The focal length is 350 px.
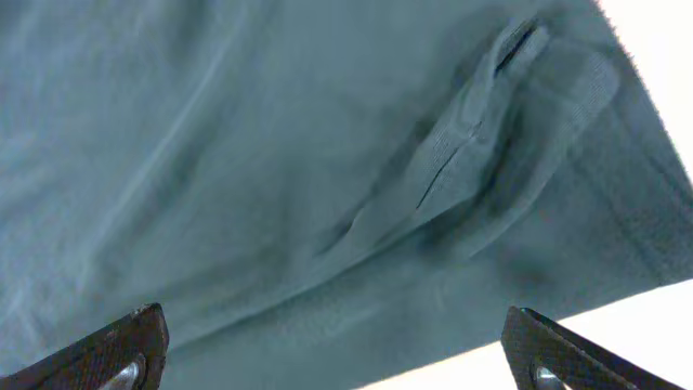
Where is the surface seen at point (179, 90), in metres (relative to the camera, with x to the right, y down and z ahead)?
(-0.090, -0.057, 0.193)

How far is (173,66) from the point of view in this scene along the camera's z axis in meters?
0.192

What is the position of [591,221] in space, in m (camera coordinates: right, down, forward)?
(0.102, 0.011, 0.142)

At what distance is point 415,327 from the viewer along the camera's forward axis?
0.561 ft

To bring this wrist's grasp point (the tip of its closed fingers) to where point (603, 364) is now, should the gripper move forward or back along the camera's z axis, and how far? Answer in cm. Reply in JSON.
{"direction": "back", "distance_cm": 3.2}

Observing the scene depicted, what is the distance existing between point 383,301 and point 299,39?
133mm

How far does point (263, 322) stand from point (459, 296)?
0.349 ft

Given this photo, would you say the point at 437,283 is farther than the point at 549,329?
Yes

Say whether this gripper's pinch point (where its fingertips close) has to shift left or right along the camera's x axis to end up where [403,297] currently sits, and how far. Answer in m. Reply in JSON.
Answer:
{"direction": "right", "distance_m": 0.029}

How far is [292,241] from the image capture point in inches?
7.25

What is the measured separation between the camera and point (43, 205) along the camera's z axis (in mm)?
242

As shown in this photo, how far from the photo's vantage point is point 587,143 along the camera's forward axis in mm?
138

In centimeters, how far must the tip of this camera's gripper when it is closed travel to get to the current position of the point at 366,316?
8.7

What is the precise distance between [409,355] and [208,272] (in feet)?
0.396

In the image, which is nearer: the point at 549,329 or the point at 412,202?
the point at 549,329

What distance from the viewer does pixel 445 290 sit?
163mm

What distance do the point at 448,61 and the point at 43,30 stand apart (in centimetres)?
24.9

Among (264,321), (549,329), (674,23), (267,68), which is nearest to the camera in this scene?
(549,329)

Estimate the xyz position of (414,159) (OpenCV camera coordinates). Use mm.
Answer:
(32, -15, 158)

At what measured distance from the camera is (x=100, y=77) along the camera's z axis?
0.209 meters

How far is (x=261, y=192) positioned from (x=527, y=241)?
129 mm

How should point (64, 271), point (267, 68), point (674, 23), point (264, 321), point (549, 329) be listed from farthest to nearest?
1. point (64, 271)
2. point (264, 321)
3. point (267, 68)
4. point (674, 23)
5. point (549, 329)

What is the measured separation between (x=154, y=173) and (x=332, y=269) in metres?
0.118

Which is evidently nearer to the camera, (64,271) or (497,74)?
(497,74)

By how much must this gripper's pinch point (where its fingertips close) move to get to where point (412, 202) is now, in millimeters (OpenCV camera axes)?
(31, -31, 61)

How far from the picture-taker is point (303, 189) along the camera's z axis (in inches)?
7.03

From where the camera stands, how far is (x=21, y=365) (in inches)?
10.74
